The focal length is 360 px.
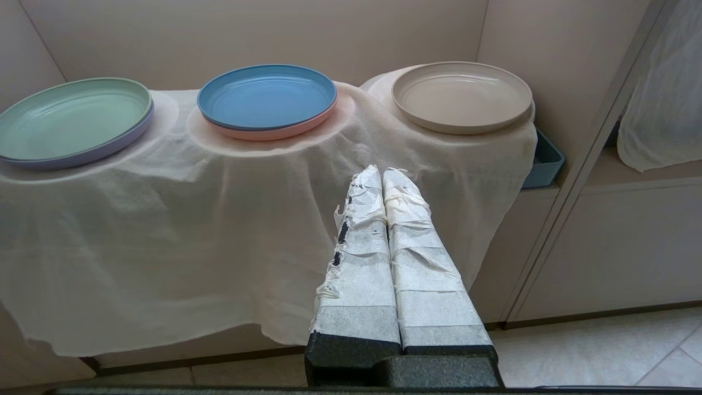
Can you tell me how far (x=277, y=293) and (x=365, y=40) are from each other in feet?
1.611

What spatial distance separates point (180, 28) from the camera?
0.620 m

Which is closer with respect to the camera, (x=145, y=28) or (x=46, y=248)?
(x=46, y=248)

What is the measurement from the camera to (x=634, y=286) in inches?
26.97

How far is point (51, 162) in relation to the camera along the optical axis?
0.406 m

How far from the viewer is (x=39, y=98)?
19.76 inches

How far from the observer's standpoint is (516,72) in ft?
1.925

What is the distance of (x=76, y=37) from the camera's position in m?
0.606

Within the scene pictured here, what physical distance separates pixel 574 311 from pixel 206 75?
0.867m

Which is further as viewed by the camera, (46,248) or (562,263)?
(562,263)

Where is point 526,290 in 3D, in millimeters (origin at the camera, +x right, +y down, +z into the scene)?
(316, 160, 651)

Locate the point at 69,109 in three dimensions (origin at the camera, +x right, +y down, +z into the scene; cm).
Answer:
(-39.8, -13.0, 49.7)

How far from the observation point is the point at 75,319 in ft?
1.448

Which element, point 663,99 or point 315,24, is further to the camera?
point 315,24

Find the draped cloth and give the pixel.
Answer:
(164, 219)

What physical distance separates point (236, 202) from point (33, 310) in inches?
11.39

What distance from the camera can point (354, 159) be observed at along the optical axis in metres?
0.460

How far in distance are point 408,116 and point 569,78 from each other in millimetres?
211
